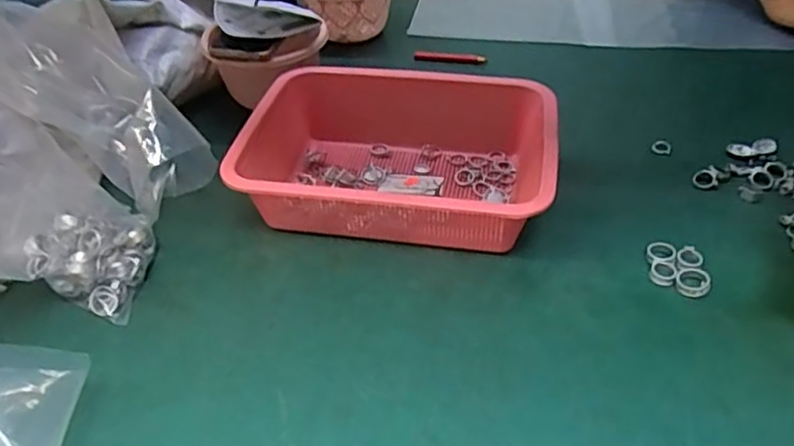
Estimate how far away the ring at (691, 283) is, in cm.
56.6
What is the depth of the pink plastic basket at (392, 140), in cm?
65.6
